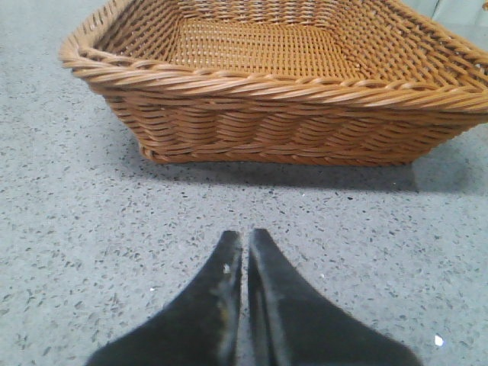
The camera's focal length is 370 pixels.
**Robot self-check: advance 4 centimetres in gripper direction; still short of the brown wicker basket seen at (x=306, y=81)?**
yep

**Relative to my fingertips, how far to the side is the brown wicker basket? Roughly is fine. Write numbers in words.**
three centimetres to the right

